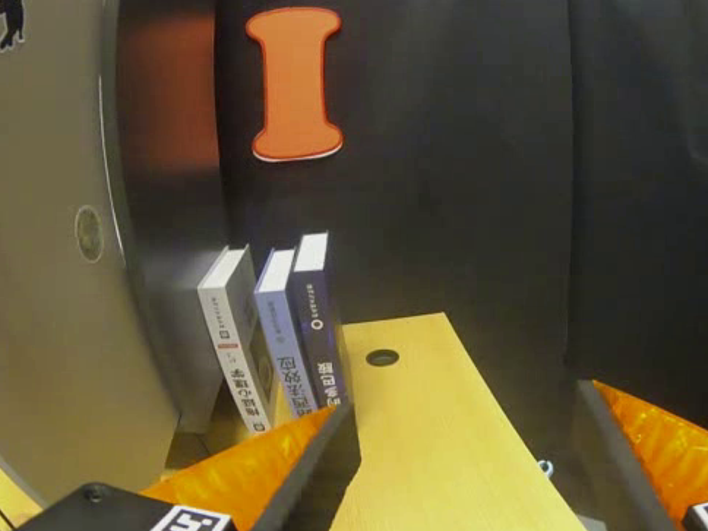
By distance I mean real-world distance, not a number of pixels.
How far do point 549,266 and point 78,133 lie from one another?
902mm

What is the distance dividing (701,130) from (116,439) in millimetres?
913

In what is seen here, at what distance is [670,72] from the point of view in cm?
61.2

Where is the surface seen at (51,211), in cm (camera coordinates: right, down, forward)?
(-21.5, -3.2, 27.8)

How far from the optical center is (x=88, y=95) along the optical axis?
317 mm

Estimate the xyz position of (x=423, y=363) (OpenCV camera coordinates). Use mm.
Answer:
(114, 194, 794)

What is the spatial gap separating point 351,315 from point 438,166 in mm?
382

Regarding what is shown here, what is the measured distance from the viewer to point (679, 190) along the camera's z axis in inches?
26.29

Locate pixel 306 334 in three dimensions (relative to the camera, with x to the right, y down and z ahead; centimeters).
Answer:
(-5.8, 9.2, 55.1)

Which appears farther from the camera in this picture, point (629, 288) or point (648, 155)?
point (629, 288)

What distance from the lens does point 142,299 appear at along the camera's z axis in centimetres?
40.8

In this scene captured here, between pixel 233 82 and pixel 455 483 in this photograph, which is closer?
pixel 455 483

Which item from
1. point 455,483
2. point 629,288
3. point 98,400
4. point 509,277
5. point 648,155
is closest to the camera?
point 98,400

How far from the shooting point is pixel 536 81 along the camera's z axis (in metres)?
0.798

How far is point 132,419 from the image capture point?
1.172 ft

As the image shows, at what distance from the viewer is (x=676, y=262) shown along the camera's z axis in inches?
27.86

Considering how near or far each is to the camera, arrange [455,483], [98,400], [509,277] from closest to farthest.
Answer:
[98,400] → [455,483] → [509,277]

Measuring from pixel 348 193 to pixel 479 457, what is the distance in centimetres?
56.6

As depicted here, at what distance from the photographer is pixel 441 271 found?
93.8cm

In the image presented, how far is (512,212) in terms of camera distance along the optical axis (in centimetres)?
89.4

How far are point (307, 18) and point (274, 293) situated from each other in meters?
0.578

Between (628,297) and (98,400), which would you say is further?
(628,297)

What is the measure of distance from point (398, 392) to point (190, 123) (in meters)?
0.528
